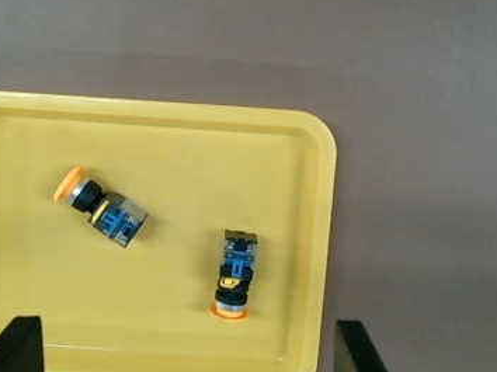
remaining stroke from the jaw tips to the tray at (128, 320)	0.331 meters
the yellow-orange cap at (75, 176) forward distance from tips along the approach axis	0.324 meters
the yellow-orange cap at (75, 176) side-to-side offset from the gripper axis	0.124 meters to the left
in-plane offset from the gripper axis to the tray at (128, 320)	0.081 meters to the left / 0.150 meters down
